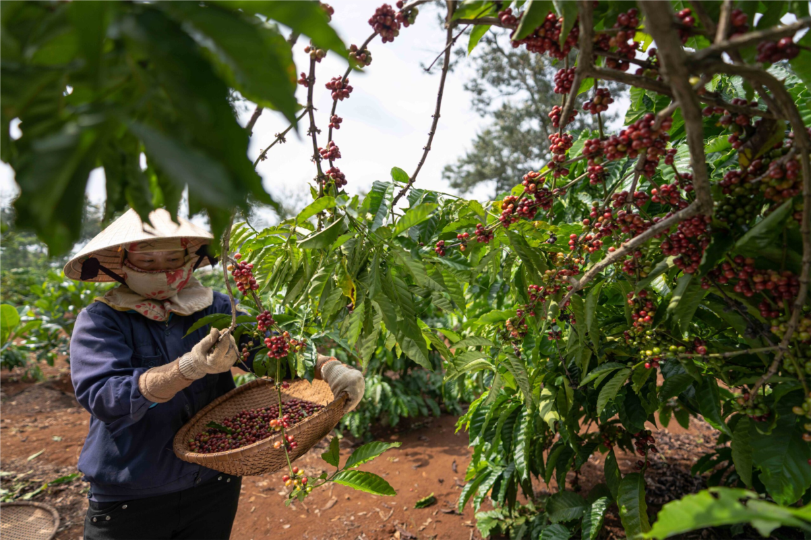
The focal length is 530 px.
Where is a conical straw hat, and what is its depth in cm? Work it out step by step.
Location: (131, 234)
Edges: (65, 265), (204, 229)
Apparent size = sqrt((204 - 65)**2 + (265 - 229)**2) = 144 px
Actual size ~ 42.5 cm
Distance from the camera = focal length * actual size / apparent size = 530 * 42.5 / 144 = 156.4 cm
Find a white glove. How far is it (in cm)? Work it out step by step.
Location: (341, 380)
Edges: (318, 356), (360, 399)
Apparent size = sqrt((360 - 318)**2 + (399 - 356)**2) = 60 px
Actual size ~ 17.7 cm
Distance from the camera = focal length * actual size / apparent size = 530 * 17.7 / 60 = 156.3 cm
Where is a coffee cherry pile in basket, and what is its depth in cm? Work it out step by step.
Location: (254, 427)
Edges: (189, 447), (322, 406)
Apparent size = sqrt((322 - 189)**2 + (447 - 406)**2) = 139 px
Actual size ~ 40.6 cm
Distance from the camera = focal length * actual size / apparent size = 530 * 40.6 / 139 = 154.8 cm
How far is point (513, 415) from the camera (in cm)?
170.8
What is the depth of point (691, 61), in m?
0.699
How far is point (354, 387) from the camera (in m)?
1.537
